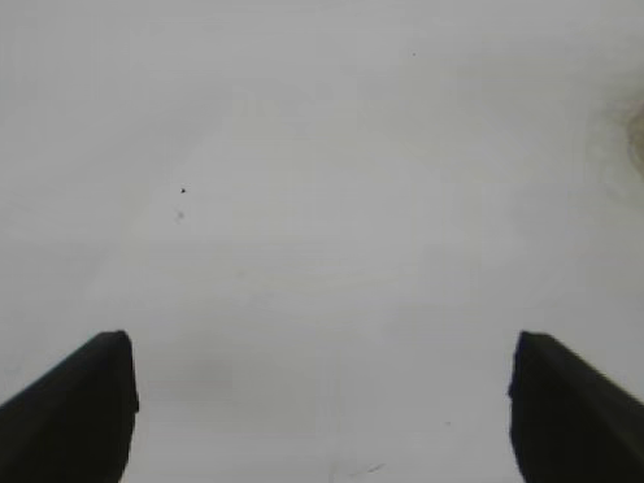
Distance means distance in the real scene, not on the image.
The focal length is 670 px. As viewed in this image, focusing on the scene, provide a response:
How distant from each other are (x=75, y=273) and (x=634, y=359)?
0.313 m

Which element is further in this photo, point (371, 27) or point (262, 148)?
point (371, 27)

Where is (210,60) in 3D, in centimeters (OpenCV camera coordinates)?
(-8.1, -13.2, 48.9)

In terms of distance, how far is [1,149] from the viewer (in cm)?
43.7

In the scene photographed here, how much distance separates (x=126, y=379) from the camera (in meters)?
0.119

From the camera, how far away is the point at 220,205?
1.365 feet

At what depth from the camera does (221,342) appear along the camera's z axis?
1.199 feet

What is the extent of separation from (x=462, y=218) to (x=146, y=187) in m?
0.199

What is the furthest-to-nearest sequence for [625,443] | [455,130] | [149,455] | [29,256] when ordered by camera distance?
[455,130] → [29,256] → [149,455] → [625,443]

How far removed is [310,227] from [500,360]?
134 mm

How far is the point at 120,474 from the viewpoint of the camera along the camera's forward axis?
0.387ft

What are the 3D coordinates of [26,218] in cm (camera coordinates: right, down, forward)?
(-17.8, -1.4, 40.8)

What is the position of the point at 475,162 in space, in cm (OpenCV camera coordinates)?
(10.1, -5.2, 44.0)

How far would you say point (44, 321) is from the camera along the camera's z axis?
370 mm

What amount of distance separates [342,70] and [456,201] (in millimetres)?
137

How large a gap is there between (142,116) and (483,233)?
240mm

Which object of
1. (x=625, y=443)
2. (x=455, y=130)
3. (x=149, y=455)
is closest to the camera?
(x=625, y=443)

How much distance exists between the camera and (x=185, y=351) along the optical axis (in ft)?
1.188

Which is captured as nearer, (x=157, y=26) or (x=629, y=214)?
(x=629, y=214)

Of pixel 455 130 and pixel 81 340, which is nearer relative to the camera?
pixel 81 340

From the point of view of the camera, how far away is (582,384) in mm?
99

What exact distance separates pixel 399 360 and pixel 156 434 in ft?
0.427

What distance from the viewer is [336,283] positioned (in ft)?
1.270
